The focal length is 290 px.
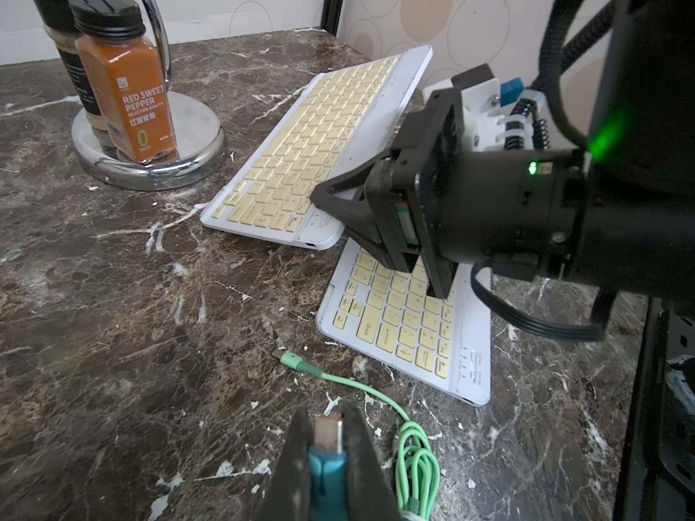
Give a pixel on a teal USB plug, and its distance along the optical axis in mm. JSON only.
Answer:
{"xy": [326, 456], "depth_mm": 73}

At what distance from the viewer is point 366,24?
0.65 m

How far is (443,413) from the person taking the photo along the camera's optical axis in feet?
0.75

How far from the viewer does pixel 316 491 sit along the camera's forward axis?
7.0cm

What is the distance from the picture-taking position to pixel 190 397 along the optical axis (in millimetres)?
184

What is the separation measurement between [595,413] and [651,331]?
0.483 feet

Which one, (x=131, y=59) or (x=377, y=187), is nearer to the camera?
(x=377, y=187)

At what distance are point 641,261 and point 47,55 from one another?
2.021ft

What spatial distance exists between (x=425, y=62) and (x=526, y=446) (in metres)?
0.32

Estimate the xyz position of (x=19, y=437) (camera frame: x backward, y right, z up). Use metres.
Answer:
(-0.150, -0.186, -0.094)

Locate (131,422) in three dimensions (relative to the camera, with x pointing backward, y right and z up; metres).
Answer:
(-0.169, -0.133, -0.093)

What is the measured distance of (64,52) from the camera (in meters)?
0.21

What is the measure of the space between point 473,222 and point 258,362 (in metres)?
0.17

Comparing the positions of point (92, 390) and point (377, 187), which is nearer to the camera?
point (377, 187)

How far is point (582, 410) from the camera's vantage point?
10.35 inches

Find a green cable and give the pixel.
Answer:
(416, 450)

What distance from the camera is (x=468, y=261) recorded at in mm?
160

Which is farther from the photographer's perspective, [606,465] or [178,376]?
[606,465]

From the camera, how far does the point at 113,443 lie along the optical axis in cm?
16.1
